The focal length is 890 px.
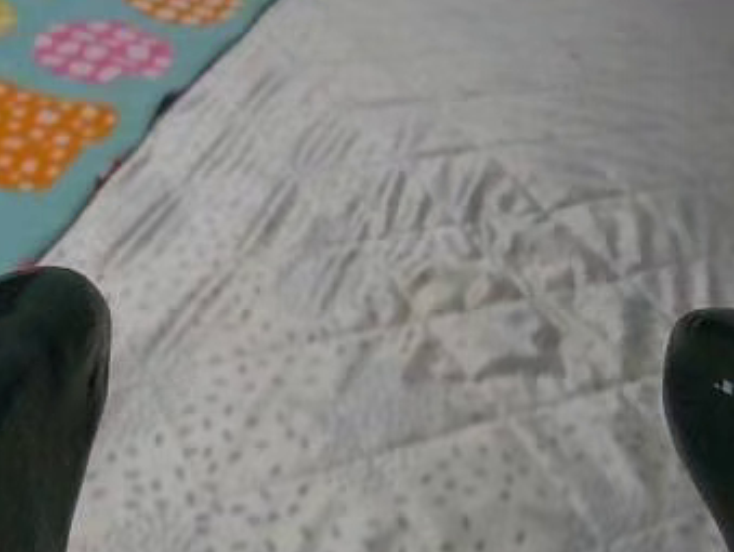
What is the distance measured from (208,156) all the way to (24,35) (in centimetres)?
25.2

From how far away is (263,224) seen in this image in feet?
2.228

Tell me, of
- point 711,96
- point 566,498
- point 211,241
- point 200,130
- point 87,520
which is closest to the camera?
point 87,520

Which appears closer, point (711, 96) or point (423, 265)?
point (423, 265)

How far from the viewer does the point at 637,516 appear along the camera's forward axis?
52.7 centimetres

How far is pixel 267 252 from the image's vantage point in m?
0.654

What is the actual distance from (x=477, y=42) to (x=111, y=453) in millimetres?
699

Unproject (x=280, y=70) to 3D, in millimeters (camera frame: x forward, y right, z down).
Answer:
(874, -87, -203)

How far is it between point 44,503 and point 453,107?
2.745 ft

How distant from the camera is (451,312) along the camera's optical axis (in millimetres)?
641

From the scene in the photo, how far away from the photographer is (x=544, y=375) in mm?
609

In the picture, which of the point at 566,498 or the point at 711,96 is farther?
the point at 711,96

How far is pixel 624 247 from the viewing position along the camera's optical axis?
0.750 m

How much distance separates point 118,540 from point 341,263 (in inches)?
10.91

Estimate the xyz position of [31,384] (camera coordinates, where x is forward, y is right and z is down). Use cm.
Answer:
(7.5, -2.9, 0.9)

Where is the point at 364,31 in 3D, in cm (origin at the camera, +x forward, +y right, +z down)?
(98.4, -0.4, -27.2)

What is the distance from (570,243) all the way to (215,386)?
0.340 m

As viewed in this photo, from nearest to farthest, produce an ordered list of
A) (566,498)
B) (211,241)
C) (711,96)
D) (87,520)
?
(87,520), (566,498), (211,241), (711,96)

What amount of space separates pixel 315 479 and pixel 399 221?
272 millimetres

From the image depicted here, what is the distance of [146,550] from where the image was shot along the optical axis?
0.450m

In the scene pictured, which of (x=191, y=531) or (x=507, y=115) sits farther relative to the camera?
(x=507, y=115)

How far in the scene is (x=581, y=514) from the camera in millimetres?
520

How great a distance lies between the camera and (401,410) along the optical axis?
558mm
